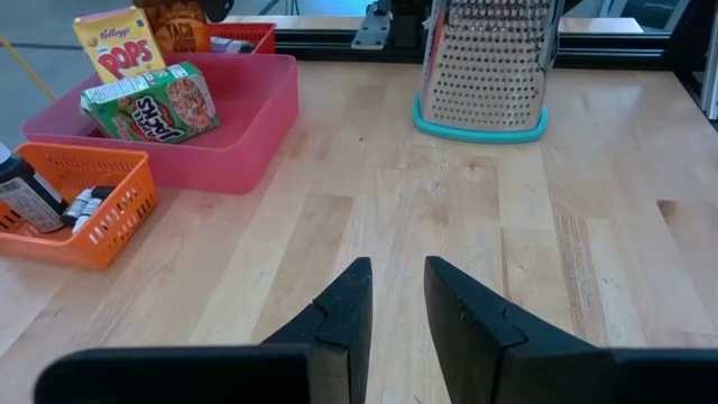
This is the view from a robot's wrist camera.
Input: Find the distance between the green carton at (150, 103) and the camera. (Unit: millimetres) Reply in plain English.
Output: The range from the camera to the green carton at (150, 103) is 398 millimetres.
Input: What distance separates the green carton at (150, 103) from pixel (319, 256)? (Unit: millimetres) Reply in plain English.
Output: Taking depth into account, the green carton at (150, 103) and pixel (319, 256) are 262 millimetres apart.
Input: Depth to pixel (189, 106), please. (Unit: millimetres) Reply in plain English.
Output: Pixel (189, 106) appears at a camera distance of 425 millimetres.
